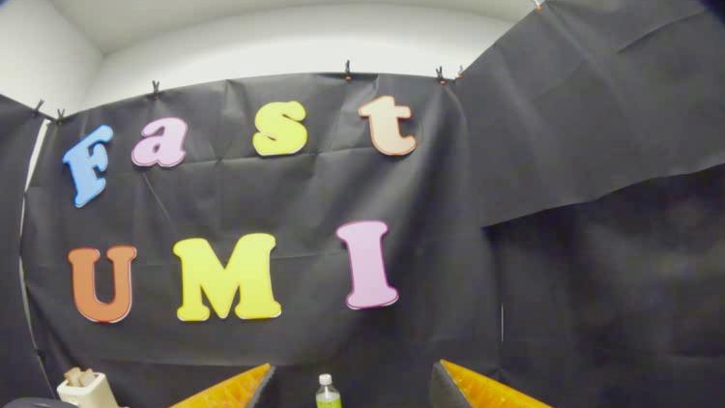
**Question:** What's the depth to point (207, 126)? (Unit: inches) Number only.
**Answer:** 40.9

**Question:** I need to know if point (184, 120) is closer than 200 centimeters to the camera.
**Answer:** Yep.

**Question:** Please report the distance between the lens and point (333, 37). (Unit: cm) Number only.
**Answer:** 148.0

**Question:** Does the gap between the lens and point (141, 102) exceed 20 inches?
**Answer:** Yep.

